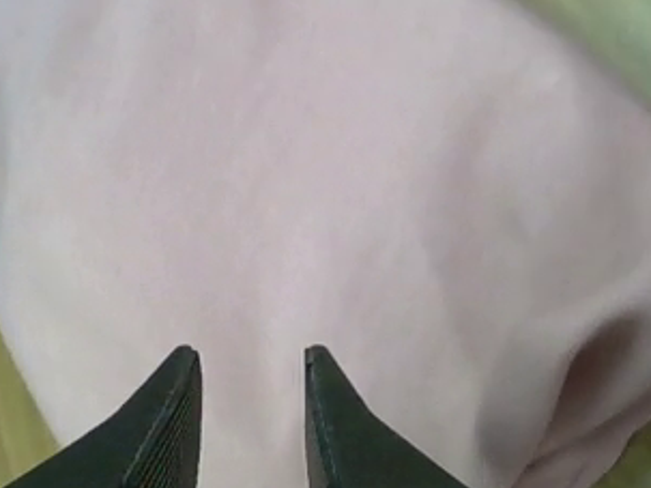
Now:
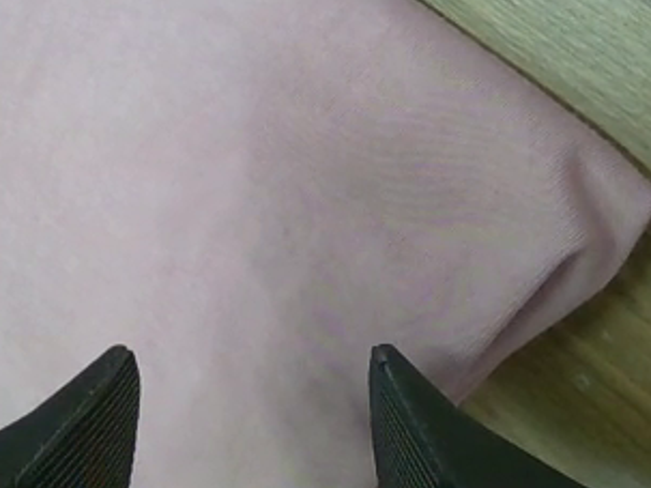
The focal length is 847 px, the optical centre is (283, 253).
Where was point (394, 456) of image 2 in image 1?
on the gripper
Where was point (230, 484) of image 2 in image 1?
out of view
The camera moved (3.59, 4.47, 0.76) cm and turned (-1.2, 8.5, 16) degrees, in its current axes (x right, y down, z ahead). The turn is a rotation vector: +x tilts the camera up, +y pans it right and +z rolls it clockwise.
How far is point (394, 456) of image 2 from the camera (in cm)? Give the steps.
Match in image 1: it moves with the camera, so can't triangulate
Depth by eye ≈ 11.9 cm
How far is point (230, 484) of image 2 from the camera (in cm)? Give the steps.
Match in image 1: out of view, so can't triangulate
Depth by eye ≈ 21.6 cm
